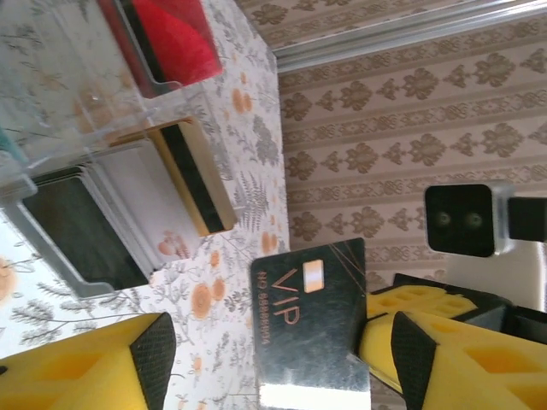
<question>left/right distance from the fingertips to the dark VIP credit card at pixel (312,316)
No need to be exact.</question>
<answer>1 cm right</answer>
